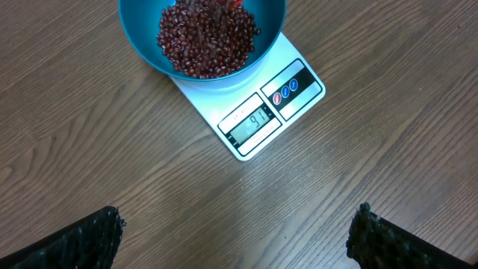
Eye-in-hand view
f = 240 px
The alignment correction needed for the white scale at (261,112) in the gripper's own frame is 2.7 cm to the right and 4.1 cm down.
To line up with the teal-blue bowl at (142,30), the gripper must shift left.
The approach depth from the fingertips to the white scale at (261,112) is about 22.7 cm.
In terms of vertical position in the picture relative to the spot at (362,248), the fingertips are further up.
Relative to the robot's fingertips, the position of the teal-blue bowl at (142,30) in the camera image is higher.
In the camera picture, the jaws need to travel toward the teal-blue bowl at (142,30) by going up.
